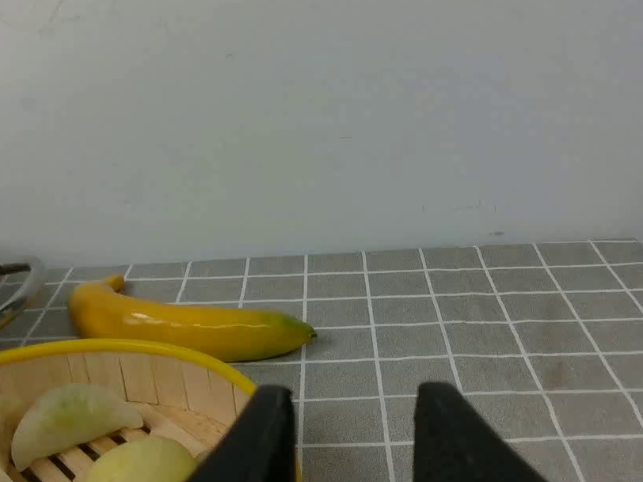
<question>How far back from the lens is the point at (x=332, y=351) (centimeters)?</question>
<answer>48.2 centimeters</answer>
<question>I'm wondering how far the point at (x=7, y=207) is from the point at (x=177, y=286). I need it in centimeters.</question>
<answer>15.8 centimeters</answer>
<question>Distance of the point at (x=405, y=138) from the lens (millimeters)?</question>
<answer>578 millimeters</answer>
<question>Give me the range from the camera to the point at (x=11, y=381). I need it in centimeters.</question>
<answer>38.0 centimeters</answer>
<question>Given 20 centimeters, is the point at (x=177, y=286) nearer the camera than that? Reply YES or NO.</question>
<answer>NO</answer>
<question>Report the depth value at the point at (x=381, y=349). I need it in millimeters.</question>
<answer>482 millimeters</answer>
